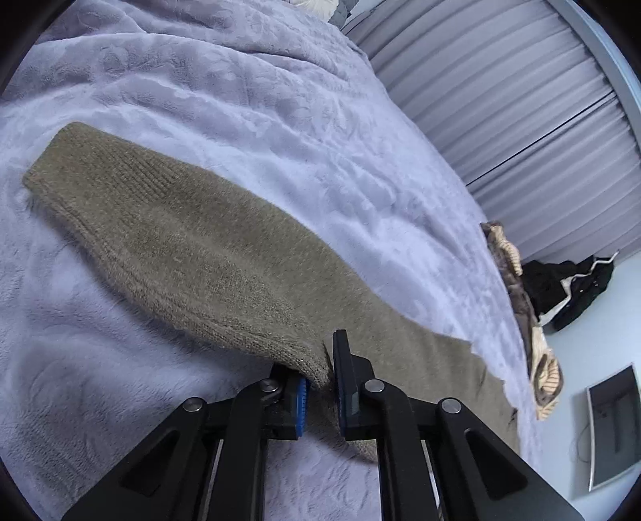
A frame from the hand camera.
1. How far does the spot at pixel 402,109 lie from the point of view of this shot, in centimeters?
It's roughly 138.1 centimeters from the lens.
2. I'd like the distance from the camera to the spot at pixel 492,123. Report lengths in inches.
It's about 44.6 inches away.
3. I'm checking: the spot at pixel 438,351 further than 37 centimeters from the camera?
no
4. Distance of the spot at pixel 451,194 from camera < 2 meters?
yes
